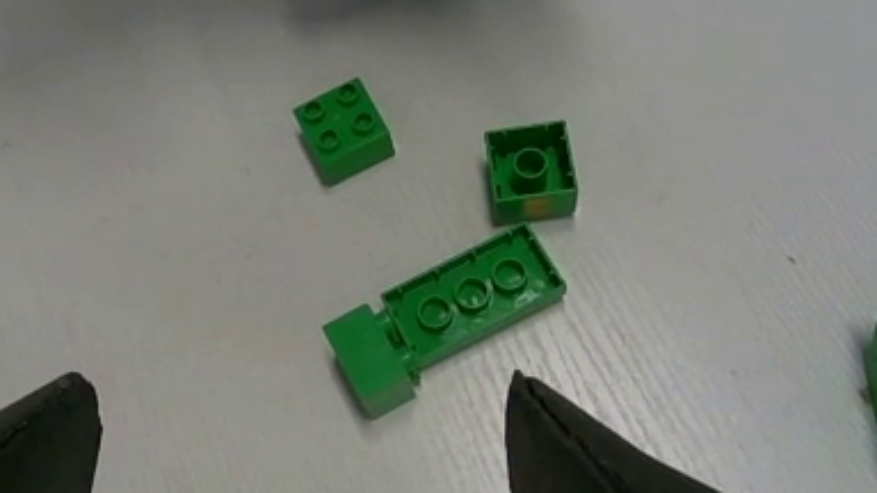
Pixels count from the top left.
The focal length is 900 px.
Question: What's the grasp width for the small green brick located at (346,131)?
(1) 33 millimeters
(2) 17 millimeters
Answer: 1

